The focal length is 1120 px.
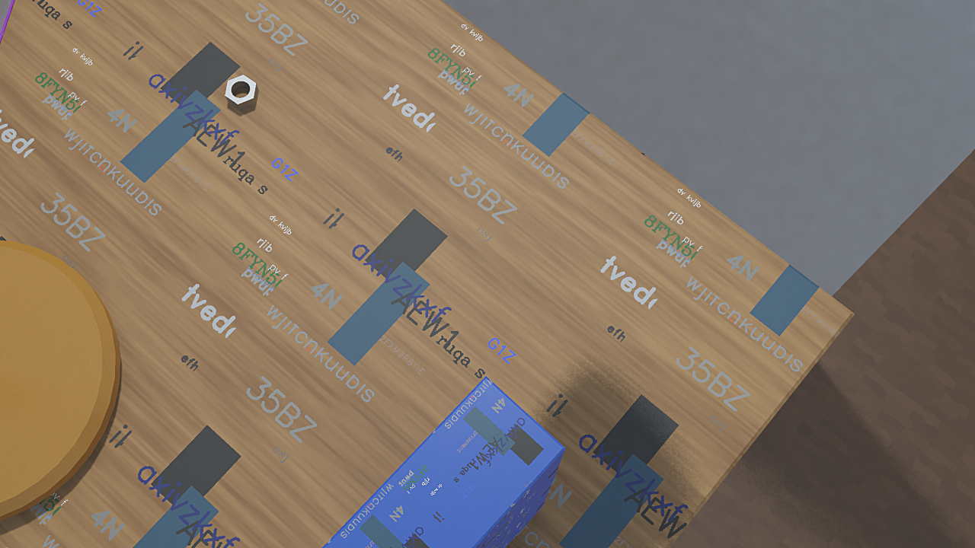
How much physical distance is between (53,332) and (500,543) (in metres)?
0.256

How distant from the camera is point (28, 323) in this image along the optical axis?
0.573 metres

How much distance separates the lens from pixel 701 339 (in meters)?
0.590

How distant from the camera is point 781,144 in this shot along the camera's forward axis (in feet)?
3.680

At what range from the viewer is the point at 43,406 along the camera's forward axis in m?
0.560

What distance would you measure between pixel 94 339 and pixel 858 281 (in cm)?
118.8

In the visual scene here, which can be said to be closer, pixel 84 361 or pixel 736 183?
pixel 84 361

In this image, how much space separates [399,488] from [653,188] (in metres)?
0.280

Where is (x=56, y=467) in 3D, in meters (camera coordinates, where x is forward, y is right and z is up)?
(0.550, -0.211, -0.095)

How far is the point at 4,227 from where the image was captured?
609 millimetres

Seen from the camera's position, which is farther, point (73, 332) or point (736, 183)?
point (736, 183)

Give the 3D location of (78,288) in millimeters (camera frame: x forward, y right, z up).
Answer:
(580, -211, -8)

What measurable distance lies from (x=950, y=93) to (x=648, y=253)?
41.9cm

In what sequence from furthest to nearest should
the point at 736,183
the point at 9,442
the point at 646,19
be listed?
the point at 736,183 > the point at 646,19 > the point at 9,442

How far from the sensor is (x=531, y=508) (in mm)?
493

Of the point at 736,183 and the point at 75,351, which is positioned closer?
the point at 75,351

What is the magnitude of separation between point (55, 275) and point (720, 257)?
0.351 metres

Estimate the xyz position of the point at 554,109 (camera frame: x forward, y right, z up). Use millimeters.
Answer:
(634, 38, 93)

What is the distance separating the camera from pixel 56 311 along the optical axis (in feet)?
1.888

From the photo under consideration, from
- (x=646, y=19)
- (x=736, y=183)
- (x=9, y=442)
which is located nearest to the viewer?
(x=9, y=442)

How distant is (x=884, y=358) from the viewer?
149.2 centimetres

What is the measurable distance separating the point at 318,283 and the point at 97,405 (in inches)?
5.01

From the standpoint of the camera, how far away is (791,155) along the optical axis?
1124mm
